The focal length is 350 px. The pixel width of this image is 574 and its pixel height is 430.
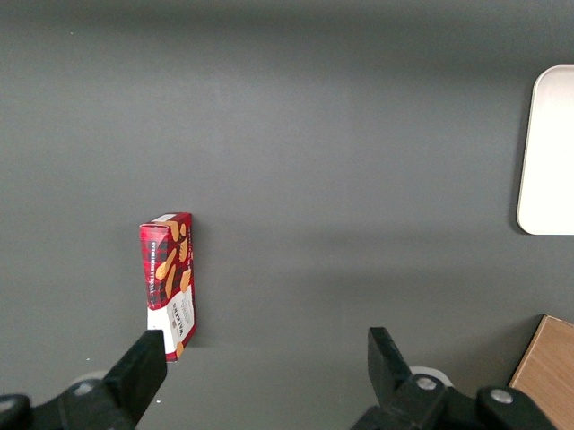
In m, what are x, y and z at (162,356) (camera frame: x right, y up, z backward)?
(-0.050, -0.053, -0.135)

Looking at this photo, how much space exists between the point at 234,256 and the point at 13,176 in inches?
14.11

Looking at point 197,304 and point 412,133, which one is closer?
point 412,133

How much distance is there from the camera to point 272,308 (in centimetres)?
57.1

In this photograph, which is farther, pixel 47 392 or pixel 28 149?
pixel 47 392

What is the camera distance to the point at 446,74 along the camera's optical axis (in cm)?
51.3

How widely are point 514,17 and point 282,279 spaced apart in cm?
51.8

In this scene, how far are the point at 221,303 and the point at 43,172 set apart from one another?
0.340 m

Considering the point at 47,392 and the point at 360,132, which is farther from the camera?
the point at 47,392

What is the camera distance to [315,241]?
1.815ft

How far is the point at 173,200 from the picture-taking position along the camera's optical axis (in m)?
0.539

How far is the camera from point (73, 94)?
1.684 ft

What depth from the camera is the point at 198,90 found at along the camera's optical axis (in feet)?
1.684

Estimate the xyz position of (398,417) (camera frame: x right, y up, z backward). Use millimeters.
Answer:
(26, -46, -81)

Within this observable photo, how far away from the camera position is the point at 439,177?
0.538 metres

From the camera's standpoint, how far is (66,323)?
1.864 feet

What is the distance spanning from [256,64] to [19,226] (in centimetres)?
44.4

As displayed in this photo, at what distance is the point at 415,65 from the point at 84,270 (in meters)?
0.601

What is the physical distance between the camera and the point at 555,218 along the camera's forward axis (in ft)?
1.802

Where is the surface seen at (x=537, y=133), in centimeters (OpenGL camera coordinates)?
(37.8, 13.1, -52.7)

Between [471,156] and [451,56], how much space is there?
150 millimetres
